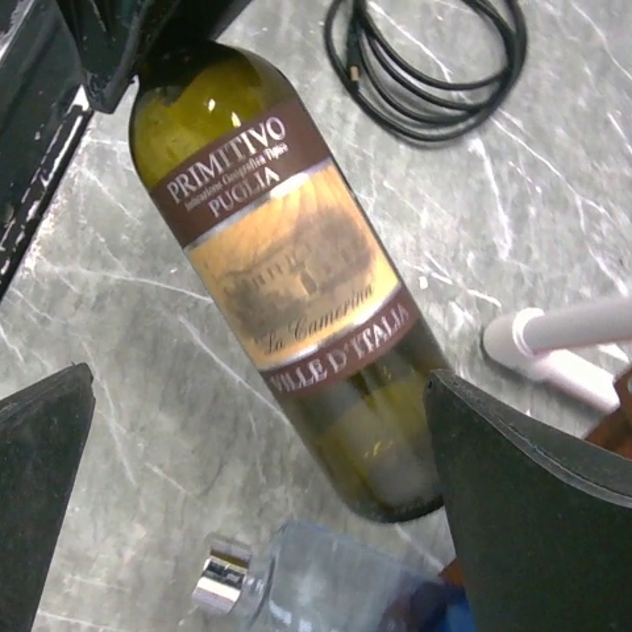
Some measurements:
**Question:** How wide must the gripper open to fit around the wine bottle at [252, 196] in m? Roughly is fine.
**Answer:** 0.07 m

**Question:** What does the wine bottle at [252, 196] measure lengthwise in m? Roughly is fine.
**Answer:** 0.21 m

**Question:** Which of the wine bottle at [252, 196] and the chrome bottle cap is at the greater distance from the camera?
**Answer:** the chrome bottle cap

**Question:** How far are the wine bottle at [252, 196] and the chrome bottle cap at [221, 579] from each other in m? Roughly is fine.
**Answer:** 0.18 m

